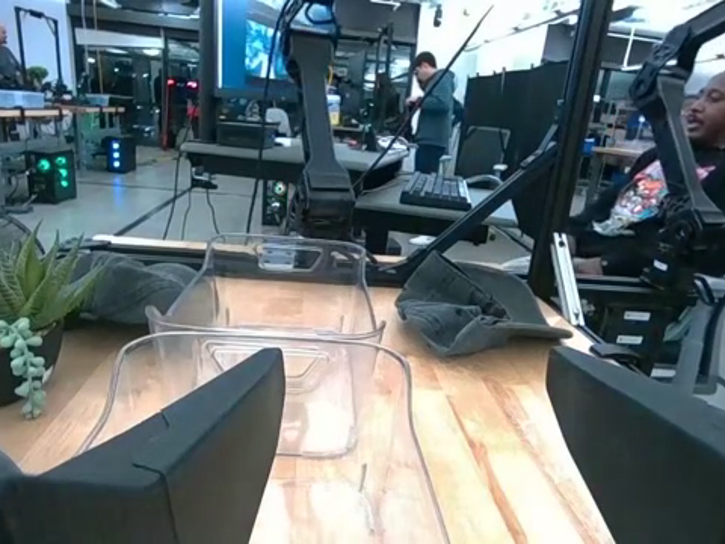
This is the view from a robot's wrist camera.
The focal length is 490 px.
> Please verify whether the lens is less than 200mm from the point at [41, 464].
Nope.
> how far is it the point at [393, 324] to the point at [701, 283]
About 575mm.
> How far from the camera would you say the point at [8, 355] is?
About 356mm.
